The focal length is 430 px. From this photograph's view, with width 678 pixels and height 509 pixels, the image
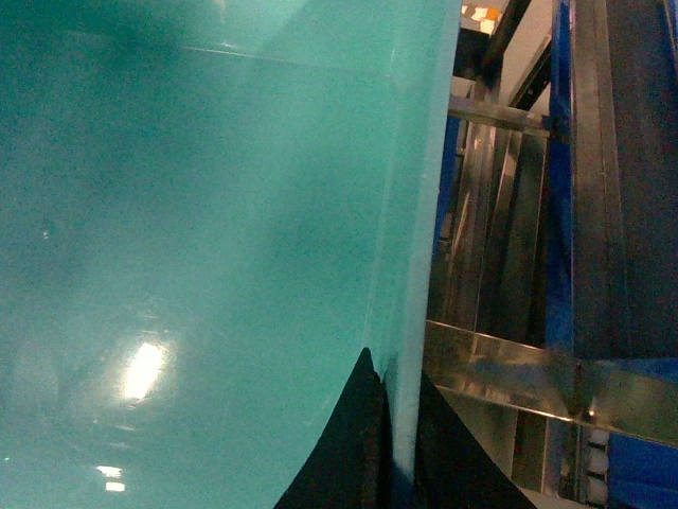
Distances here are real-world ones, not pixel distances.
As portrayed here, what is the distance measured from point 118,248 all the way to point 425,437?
161mm

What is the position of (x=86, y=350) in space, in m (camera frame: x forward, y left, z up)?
(0.169, 0.104, -0.035)

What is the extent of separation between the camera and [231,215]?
0.184 metres

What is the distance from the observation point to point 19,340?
170 millimetres

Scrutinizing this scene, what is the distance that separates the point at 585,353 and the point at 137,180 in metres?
0.263

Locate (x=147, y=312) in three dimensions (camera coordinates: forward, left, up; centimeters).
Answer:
(17.2, 8.1, -2.0)

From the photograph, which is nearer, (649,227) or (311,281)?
(311,281)

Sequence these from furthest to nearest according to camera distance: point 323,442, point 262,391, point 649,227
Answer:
point 649,227 > point 262,391 > point 323,442

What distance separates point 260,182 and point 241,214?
0.017 m

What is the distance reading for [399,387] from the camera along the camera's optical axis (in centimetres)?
7.6

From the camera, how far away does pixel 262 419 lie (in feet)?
0.522

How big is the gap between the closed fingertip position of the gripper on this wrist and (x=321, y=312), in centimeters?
7.2

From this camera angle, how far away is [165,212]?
0.607 ft

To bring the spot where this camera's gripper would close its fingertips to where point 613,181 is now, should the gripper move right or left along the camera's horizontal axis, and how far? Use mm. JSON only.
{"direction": "right", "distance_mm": 192}

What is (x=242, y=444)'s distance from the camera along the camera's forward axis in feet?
0.514

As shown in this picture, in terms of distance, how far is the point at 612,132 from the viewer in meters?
0.342

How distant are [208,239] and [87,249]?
0.052m

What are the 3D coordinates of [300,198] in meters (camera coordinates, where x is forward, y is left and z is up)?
(0.185, 0.020, 0.028)

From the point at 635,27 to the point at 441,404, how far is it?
44.7 cm

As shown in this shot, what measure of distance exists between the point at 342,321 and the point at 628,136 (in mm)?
300

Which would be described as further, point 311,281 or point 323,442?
point 311,281

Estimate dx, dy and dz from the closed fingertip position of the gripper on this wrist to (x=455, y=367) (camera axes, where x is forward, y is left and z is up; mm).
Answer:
(143, -53, -37)

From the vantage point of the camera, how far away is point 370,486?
0.063 m

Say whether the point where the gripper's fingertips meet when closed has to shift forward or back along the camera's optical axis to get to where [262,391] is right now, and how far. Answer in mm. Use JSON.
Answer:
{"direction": "forward", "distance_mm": 61}

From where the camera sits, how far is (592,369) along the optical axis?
0.245 meters

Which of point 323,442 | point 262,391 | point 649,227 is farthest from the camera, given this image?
point 649,227

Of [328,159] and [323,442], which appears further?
[328,159]
